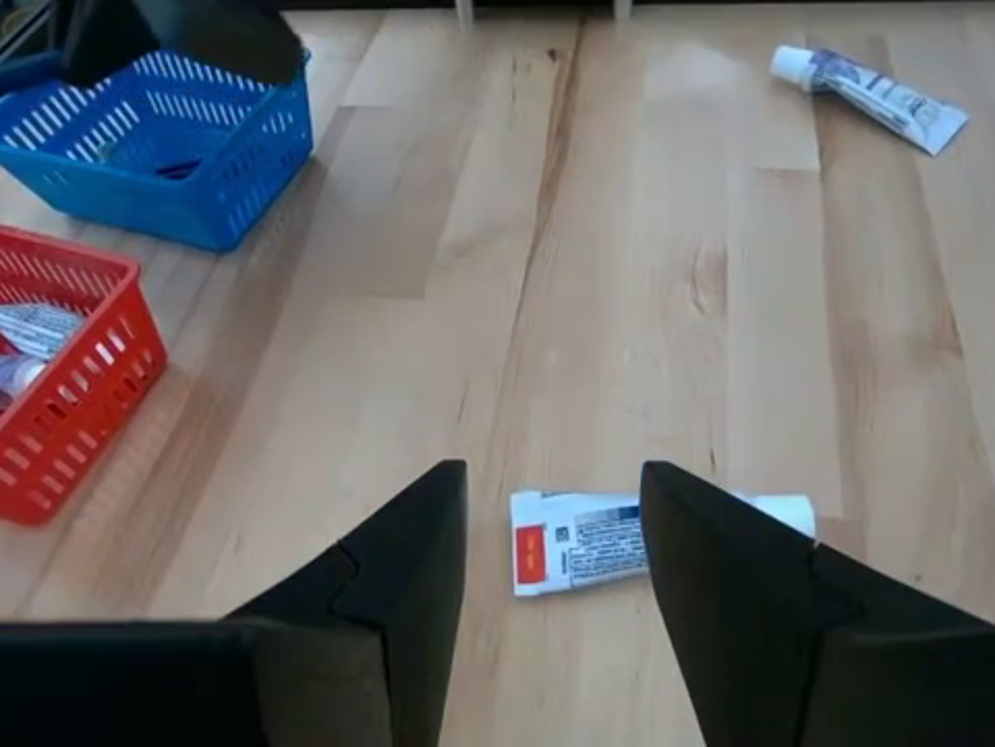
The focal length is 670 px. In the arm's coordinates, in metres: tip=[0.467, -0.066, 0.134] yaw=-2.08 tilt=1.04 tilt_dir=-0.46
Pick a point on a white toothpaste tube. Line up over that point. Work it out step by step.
White toothpaste tube: pixel (921, 117)
Going straight down, the gripper lands at: (565, 706)
Error right in the image ≈ 0.200 m
Error up in the image ≈ 0.267 m
Image right, in the arm's axes = (cos(yaw), sin(yaw)) = (cos(-2.08), sin(-2.08)) = (-0.487, -0.873)
Image up, in the arm's axes = (-sin(yaw), cos(yaw)) = (0.873, -0.487)
Move = error right · image right + error up · image up = 0.200 · (-0.487, -0.873) + 0.267 · (0.873, -0.487) = (0.136, -0.305) m
Target = tip + move = (0.467, -0.066) + (0.136, -0.305) = (0.603, -0.371) m
Length of the move = √(0.136² + (-0.305)²) = 0.334 m
Lined up to begin with (within 0.02 m)? 0.334 ≥ 0.02, so no
